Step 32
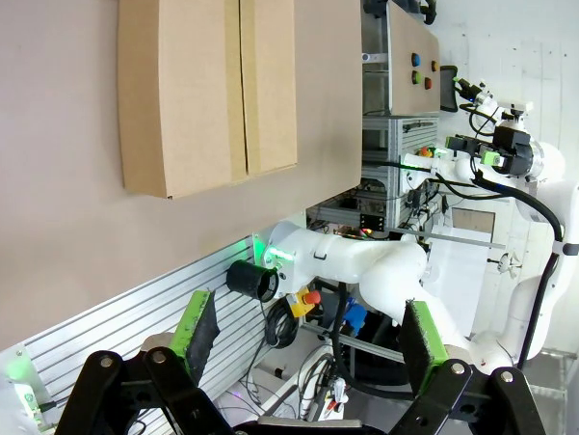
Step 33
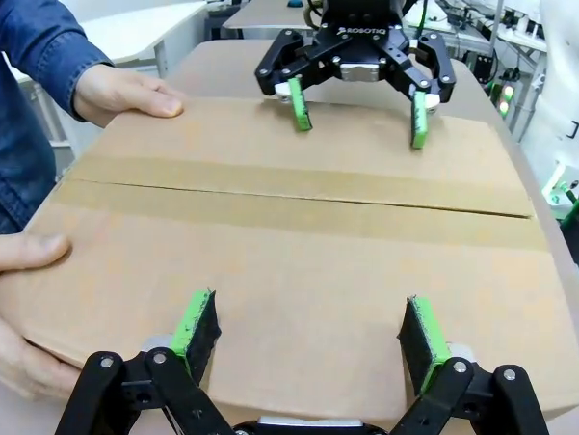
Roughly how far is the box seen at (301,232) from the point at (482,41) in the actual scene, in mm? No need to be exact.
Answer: 1546
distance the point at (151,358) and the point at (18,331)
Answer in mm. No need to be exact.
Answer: 121
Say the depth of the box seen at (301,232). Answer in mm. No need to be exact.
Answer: 189
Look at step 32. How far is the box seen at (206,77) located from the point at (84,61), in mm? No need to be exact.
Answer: 160
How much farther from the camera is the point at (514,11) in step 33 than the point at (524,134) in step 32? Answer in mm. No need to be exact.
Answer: 684
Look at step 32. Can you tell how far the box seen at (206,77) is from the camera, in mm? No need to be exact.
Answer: 384
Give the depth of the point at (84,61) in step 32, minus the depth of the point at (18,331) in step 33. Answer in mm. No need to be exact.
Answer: 204
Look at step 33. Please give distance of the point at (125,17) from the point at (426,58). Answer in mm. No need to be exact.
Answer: 1299
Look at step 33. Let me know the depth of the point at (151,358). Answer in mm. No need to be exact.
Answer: 93
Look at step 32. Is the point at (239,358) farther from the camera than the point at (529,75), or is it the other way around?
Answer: point at (529,75)
